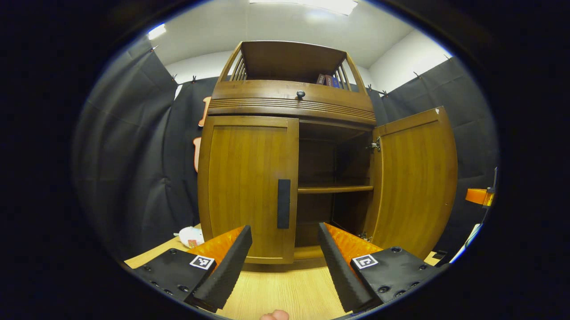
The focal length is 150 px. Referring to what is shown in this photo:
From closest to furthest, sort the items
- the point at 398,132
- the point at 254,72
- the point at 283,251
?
the point at 398,132
the point at 283,251
the point at 254,72

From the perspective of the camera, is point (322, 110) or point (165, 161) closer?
point (322, 110)

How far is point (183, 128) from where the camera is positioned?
907mm

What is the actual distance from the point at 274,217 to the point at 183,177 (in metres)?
0.918

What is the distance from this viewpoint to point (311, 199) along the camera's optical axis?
30.13 inches

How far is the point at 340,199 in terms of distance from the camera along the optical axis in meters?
0.672

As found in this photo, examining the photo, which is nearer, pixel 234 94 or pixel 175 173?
pixel 234 94

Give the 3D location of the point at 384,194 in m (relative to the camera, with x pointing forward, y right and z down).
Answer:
(0.349, 0.309, 0.110)

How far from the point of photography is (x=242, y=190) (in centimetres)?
36.3

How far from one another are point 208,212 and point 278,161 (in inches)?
10.31

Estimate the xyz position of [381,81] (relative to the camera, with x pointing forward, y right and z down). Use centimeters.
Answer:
(129.1, 135.1, -126.9)

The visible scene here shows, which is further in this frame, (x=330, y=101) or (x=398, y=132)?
(x=330, y=101)

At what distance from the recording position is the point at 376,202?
0.374 metres

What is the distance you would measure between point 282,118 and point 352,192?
452 millimetres

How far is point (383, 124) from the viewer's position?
1045mm

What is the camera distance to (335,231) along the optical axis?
12.2cm

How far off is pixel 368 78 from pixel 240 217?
2.369 meters

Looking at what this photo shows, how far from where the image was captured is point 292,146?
38.8cm

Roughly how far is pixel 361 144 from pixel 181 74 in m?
2.016

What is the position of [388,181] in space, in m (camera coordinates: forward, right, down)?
(0.335, 0.312, 0.063)

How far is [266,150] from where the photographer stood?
379 mm

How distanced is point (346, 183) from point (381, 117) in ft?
3.261

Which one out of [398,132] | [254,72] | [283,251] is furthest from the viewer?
[254,72]
